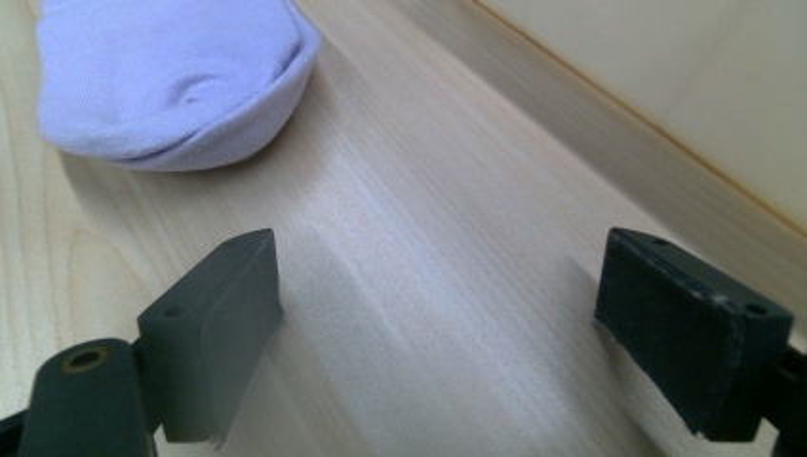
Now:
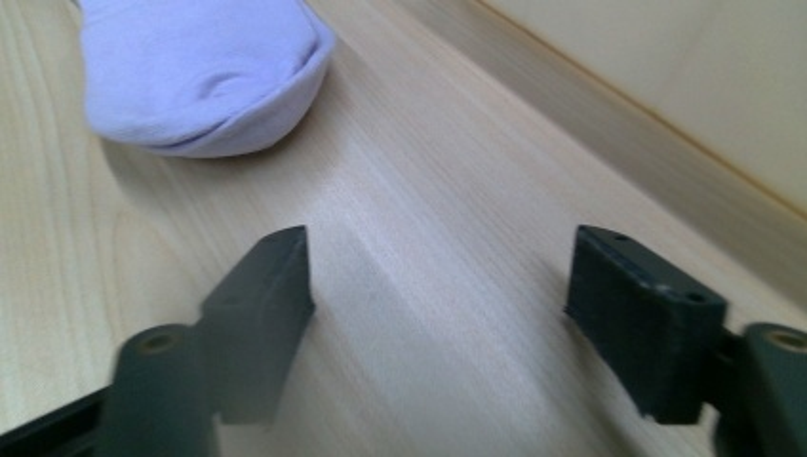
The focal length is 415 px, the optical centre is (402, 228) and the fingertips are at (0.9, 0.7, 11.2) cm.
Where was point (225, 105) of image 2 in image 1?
[196, 115]
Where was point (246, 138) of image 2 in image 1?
[219, 151]
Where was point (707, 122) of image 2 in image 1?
[716, 139]
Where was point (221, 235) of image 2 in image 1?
[191, 255]
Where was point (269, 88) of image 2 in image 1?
[245, 96]
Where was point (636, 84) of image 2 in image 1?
[642, 96]
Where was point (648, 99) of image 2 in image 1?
[653, 113]
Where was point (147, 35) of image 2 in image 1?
[113, 29]
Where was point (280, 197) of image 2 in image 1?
[257, 214]
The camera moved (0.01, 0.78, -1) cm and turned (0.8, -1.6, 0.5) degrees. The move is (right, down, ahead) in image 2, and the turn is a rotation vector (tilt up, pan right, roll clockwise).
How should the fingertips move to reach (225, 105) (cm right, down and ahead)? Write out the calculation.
Same point in image 1: (196, 115)
Lens distortion: small
Corrected for the turn = (196, 115) rotated by (-0.8, 1.6, -0.5) degrees = (210, 124)
Shift in y = 124 - 105 = 19 px
Pixels from centre = 124 - 228 = -104 px
Depth = (focal length * move down - pixels from centre * move ahead) / shift = (415 * 0.78 - (-104) * (-1)) / 19 = (323.7 - 104) / 19 = 219.7 / 19 = 11.6 cm
Right of the camera = (x - centre x) * depth / focal length = (225 - 402) * 11.6 / 415 = -4.9 cm
Down from the camera = (y - centre y) * depth / focal length = (105 - 228) * 11.6 / 415 = -3.4 cm
Offset = (right, down, depth) - fingertips = (-4.9, -3.4, 11.6) - (0.9, 0.7, 11.2) = (-5.8, -4.1, 0.4) cm
Between the fingers? no
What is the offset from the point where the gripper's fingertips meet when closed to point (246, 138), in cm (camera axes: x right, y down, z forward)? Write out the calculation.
Same point in image 1: (219, 151)
Lens distortion: small
Corrected for the turn = (219, 151) rotated by (-0.8, 1.6, -0.5) degrees = (232, 159)
Shift in y = 159 - 138 = 21 px
Pixels from centre = 159 - 228 = -69 px
Depth = (focal length * move down - pixels from centre * move ahead) / shift = (415 * 0.78 - (-69) * (-1)) / 21 = (323.7 - 69) / 21 = 254.7 / 21 = 12.1 cm
Right of the camera = (x - centre x) * depth / focal length = (246 - 402) * 12.1 / 415 = -4.5 cm
Down from the camera = (y - centre y) * depth / focal length = (138 - 228) * 12.1 / 415 = -2.6 cm
Offset = (right, down, depth) - fingertips = (-4.5, -2.6, 12.1) - (0.9, 0.7, 11.2) = (-5.4, -3.3, 0.9) cm
Between the fingers? no
